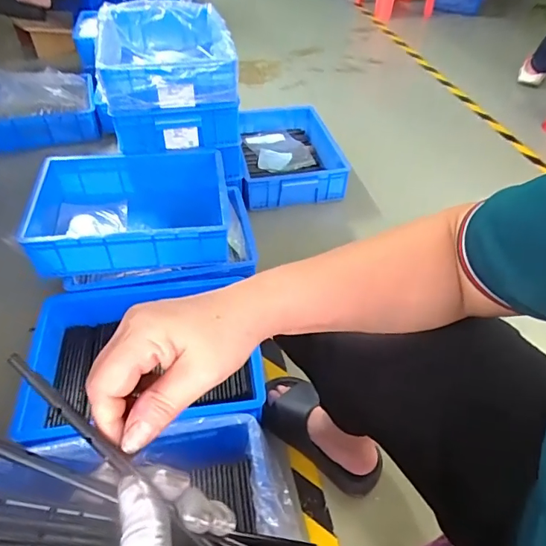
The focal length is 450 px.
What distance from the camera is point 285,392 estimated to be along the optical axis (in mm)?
813

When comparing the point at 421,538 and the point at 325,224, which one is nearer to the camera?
the point at 421,538

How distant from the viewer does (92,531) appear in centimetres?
23.8

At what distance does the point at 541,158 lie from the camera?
1524 mm

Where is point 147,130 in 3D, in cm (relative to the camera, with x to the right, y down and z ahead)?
(-29.9, -34.2, 110.2)

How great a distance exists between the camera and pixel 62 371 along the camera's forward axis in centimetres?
86.6

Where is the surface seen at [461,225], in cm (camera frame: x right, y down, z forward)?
(15.1, -3.8, 35.6)

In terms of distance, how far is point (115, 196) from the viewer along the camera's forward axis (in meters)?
1.15

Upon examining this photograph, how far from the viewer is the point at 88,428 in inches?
10.04

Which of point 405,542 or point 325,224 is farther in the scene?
point 325,224

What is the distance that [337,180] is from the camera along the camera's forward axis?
4.168 ft

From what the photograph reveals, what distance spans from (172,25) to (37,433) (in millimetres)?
1167

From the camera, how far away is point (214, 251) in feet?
3.16

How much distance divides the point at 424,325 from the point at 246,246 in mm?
685

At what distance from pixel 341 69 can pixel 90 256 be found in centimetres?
164.4

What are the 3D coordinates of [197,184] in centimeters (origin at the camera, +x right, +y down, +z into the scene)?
(-19.3, -22.7, 117.1)

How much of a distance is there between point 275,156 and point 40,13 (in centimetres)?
173.7

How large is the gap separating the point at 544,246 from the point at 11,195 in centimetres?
155.2

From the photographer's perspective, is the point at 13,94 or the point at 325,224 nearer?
the point at 325,224

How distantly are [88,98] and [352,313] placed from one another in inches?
63.46

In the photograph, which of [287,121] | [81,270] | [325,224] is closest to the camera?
[81,270]

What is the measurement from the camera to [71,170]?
112.1 cm

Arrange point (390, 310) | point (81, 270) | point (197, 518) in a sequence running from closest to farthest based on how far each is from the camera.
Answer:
point (197, 518) < point (390, 310) < point (81, 270)
